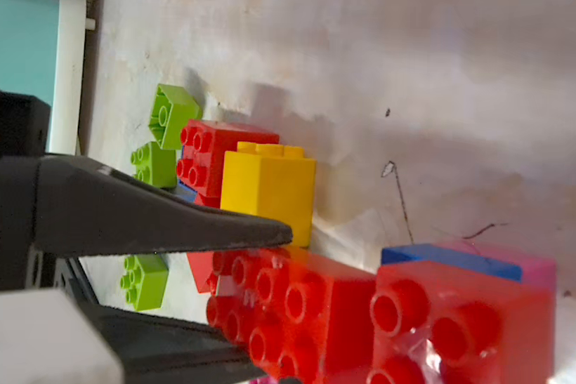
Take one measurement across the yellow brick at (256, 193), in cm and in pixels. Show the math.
Physical span ≈ 4.3 cm
Endpoints: (222, 191), (314, 198)
Span in the image = √((314 − 222)² + (198 − 191)²) = 92 px
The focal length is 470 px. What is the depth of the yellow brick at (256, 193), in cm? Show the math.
Depth = focal length × physical span / span in the image = 470 × 4.3 / 92 = 22.0 cm
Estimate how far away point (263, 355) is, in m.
0.136
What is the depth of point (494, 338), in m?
0.090
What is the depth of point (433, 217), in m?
0.168
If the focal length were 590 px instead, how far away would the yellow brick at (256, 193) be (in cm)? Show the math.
Depth = focal length × physical span / span in the image = 590 × 4.3 / 92 = 27.6 cm
